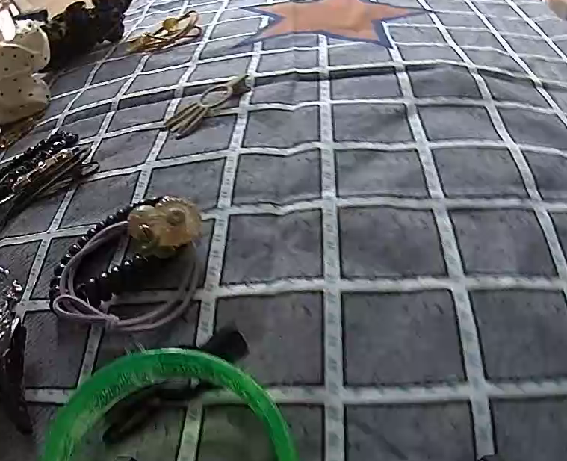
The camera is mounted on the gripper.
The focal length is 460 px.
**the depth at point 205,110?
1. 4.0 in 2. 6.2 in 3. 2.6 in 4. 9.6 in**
4. 9.6 in

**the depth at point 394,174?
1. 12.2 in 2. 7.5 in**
2. 7.5 in

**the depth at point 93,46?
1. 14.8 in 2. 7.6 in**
1. 14.8 in

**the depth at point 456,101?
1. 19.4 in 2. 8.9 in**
2. 8.9 in

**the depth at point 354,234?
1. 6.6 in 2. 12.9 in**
1. 6.6 in

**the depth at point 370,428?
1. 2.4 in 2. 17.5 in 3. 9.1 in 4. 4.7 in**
4. 4.7 in

